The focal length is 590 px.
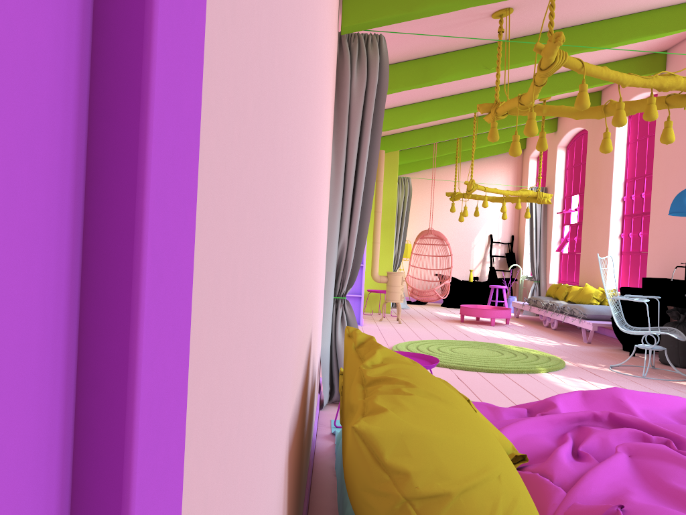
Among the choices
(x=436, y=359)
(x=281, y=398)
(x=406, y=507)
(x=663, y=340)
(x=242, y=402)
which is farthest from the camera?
(x=663, y=340)

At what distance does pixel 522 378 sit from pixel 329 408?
2.29 m

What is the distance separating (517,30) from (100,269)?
6.44 m

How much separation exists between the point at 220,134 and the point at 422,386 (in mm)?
1282

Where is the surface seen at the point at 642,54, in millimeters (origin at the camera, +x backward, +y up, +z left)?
(-8156, 2876, -4116)

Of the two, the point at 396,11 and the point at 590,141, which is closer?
the point at 396,11

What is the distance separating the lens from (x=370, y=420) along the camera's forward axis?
3.90 ft

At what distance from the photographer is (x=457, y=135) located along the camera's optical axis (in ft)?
33.5

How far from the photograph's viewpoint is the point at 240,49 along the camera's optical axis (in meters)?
0.42

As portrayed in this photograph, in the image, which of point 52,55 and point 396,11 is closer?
point 52,55

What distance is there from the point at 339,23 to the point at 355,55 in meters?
0.49

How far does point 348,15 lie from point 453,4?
2.43 ft

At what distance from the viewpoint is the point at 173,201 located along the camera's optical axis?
249 millimetres

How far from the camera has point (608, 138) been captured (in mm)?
4863

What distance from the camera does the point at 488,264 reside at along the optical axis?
47.6 ft

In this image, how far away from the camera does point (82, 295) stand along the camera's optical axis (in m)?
0.21

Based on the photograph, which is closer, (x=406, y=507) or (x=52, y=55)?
(x=52, y=55)

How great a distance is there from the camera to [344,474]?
144 centimetres

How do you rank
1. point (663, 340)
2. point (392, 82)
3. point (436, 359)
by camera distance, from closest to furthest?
point (436, 359)
point (392, 82)
point (663, 340)

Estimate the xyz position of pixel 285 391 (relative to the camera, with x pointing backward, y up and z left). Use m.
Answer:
(-1.03, -0.22, 0.10)

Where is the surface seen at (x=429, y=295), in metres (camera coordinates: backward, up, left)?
(-10.45, -0.55, -1.51)

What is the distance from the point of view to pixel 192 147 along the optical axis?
0.91 ft

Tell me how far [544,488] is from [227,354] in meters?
1.77
